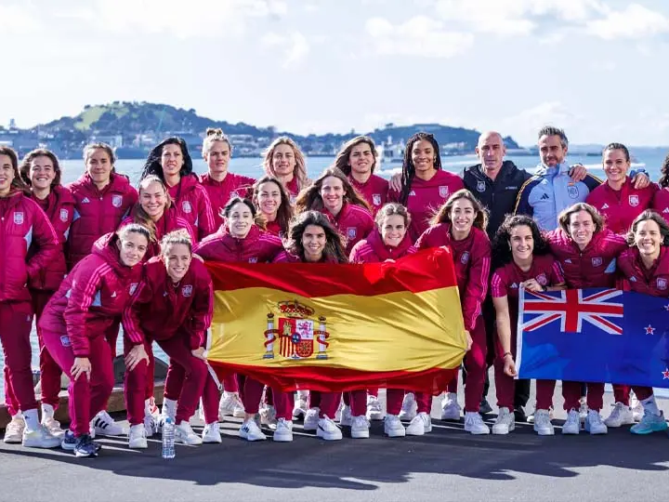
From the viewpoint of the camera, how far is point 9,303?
27.9 ft

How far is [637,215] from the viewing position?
31.0ft

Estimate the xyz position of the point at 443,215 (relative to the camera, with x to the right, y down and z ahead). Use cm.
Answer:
(81, -26, 909)

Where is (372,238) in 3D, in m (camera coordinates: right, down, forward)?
(0.28, -0.09, 9.09)

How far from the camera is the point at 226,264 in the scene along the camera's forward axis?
8.93 metres

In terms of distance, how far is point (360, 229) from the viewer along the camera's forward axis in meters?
9.47

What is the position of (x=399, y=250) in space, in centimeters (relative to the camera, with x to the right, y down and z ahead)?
(48, 0, 905)

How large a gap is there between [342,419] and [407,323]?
856 millimetres

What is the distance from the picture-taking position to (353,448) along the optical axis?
27.1 feet

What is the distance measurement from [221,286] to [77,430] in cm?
152

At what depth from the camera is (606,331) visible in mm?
8876

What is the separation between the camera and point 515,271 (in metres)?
8.93

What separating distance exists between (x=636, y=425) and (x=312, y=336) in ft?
7.87

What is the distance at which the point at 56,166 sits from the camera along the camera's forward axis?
9032 millimetres

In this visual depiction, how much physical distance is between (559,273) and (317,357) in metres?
1.86

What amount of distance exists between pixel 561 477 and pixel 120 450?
9.70 ft

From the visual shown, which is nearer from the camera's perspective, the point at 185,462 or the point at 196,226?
the point at 185,462

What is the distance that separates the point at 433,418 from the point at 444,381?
0.60 metres

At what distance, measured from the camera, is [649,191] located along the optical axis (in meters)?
9.49
